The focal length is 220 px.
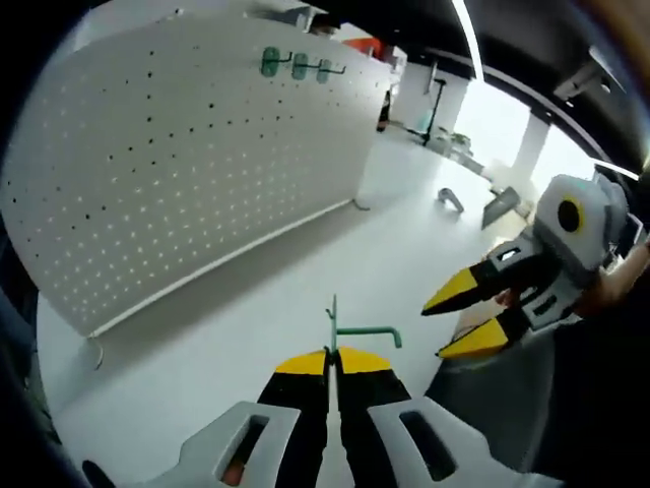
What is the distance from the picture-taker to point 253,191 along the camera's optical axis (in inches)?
12.53

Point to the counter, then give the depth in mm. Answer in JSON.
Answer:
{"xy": [407, 234], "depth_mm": 515}

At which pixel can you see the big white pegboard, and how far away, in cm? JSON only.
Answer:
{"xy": [192, 154], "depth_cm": 20.5}

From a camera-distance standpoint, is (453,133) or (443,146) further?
(453,133)

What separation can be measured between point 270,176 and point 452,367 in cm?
42.6

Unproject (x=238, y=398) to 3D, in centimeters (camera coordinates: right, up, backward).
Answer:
(-10.8, -17.9, -19.7)

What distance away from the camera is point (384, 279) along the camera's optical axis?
389mm

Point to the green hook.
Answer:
(350, 330)

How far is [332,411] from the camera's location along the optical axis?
0.207m

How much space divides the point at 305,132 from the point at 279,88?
3.80 inches

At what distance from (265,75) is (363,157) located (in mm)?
343

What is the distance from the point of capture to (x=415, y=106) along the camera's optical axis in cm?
382.6

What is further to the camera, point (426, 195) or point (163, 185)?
point (426, 195)

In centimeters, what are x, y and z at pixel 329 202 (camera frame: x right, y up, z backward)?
(0.4, 10.8, -50.8)

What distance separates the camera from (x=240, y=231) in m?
0.344

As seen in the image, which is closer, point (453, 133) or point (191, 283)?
point (191, 283)

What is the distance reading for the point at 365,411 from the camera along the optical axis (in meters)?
0.052

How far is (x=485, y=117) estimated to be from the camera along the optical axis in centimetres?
326.3

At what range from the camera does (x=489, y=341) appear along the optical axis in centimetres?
9.7

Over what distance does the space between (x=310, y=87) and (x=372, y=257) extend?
0.331m
